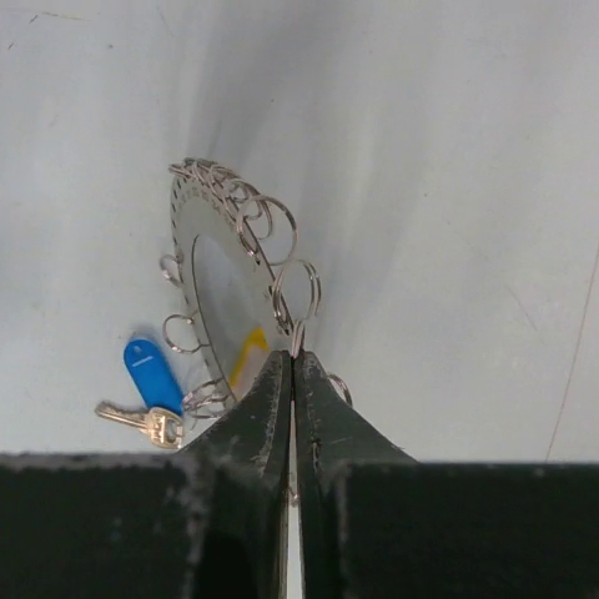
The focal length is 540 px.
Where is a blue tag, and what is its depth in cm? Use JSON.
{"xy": [142, 356], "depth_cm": 28.6}
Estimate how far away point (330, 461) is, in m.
0.076
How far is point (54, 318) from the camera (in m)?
0.300
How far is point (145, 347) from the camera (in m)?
0.286
